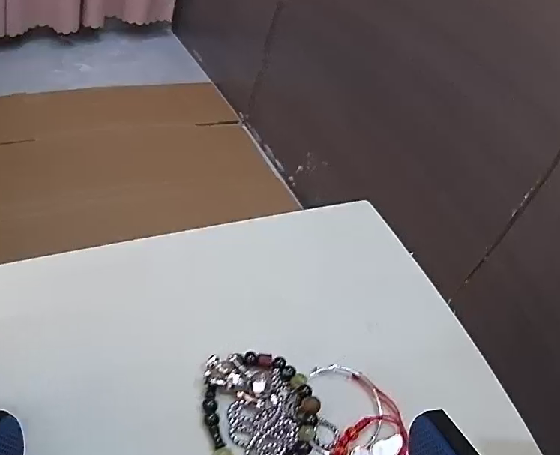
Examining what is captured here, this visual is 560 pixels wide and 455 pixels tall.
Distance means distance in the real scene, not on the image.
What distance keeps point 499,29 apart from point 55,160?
0.928 metres

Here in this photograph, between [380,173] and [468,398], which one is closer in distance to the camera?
[468,398]

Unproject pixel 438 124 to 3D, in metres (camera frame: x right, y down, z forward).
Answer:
(0.262, -0.172, 0.718)

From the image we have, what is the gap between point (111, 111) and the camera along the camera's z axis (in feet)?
3.803

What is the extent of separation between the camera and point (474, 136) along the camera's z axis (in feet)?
2.162

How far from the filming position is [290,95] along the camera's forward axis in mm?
1060

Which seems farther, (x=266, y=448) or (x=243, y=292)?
(x=243, y=292)

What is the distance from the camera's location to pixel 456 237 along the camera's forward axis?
27.94 inches

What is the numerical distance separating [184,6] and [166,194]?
35.76 inches

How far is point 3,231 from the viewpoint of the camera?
781 mm

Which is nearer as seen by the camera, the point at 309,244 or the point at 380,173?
the point at 309,244

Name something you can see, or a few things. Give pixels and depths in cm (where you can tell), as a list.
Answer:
- white table (97, 357): 21.4 cm
- silver chain (262, 424)
- dark wall panel (471, 20): 62.2 cm

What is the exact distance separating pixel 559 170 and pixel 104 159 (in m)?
0.913

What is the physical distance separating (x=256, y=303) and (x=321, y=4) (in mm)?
840

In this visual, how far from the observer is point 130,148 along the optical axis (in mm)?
1063

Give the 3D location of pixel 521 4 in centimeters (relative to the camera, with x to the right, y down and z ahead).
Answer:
(35.3, -32.2, 54.0)

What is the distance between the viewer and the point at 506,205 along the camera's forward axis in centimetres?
62.4

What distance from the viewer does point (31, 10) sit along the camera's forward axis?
4.092 ft
